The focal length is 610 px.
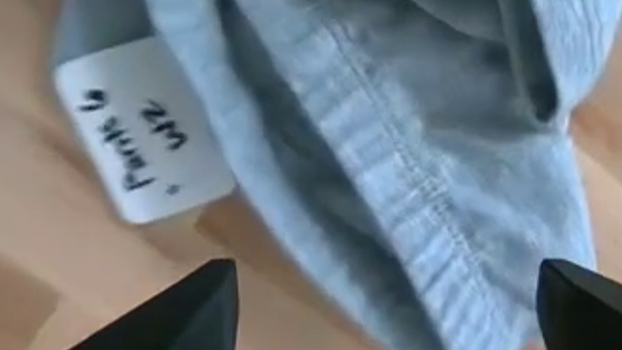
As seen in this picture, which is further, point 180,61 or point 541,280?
point 180,61

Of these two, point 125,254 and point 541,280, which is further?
point 125,254

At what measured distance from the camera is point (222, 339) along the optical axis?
3.63 inches

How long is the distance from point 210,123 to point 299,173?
2.8cm

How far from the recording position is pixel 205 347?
8.5 centimetres

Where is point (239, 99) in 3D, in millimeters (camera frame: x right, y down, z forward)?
(-19, -21, 169)

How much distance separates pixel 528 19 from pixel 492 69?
0.77 inches

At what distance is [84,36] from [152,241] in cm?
6.2

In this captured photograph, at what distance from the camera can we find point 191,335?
7.8 centimetres

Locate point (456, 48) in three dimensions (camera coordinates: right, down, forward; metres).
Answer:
(0.039, -0.033, 0.160)

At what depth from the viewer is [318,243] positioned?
7.12 inches

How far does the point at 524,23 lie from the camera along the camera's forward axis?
144mm

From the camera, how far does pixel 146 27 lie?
16.9 centimetres

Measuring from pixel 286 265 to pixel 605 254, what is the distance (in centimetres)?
9.7

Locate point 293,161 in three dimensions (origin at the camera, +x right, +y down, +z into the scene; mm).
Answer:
(-4, -4, 175)

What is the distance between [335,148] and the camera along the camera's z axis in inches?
6.48

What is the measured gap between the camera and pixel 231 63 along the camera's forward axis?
0.167m

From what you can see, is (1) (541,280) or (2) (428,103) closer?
(1) (541,280)

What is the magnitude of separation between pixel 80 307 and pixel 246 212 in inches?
2.43

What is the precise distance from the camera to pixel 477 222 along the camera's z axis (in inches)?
6.74

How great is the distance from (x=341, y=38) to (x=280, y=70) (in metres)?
0.018
